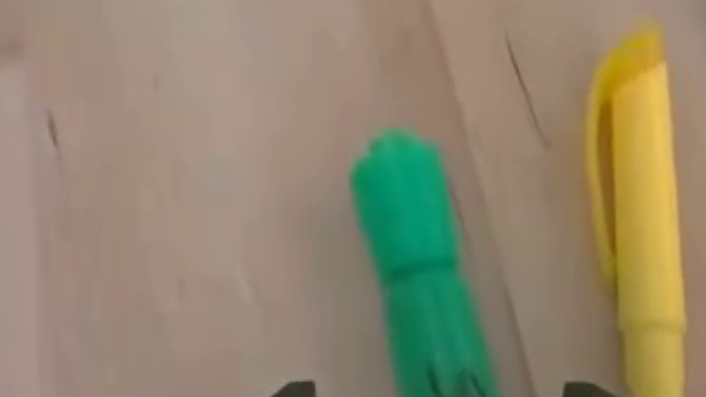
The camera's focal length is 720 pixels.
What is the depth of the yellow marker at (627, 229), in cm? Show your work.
Physical size ≈ 1.5 cm
Edges: (594, 232), (680, 225)
Apparent size = sqrt((680 - 594)^2 + (232 - 225)^2) = 86 px
Distance = focal length * physical size / apparent size = 720 * 1.5 / 86 = 12.6 cm
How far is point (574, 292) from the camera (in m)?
0.14
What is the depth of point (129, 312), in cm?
14.2
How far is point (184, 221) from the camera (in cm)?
14.7
